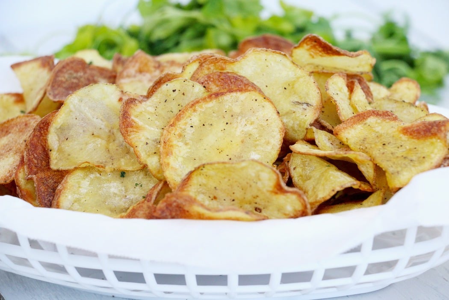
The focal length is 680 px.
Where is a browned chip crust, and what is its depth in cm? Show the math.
Position in the image: (75, 78)
Endpoints: (48, 85), (114, 71)
Size in the image = √((114 − 48)² + (85 − 71)²) = 67 px
Real size ≈ 3.5 cm
Distance = focal length × real size / size in the image = 680 × 3.5 / 67 = 35.5 cm
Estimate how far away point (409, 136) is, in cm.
27.1
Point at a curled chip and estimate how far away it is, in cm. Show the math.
Position in the image: (234, 193)
Endpoints: (158, 203), (302, 193)
Size in the image = √((302 − 158)² + (203 − 193)²) = 144 px
Real size ≈ 5.3 cm
Distance = focal length × real size / size in the image = 680 × 5.3 / 144 = 25.0 cm
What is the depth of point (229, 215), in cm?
23.7
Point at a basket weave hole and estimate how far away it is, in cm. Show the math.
Position in the image: (389, 239)
Endpoints: (373, 244), (406, 234)
Size in the image = √((406 − 373)² + (244 − 234)²) = 34 px
Real size ≈ 1.4 cm
Distance = focal length × real size / size in the image = 680 × 1.4 / 34 = 28.0 cm
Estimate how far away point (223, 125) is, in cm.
27.8
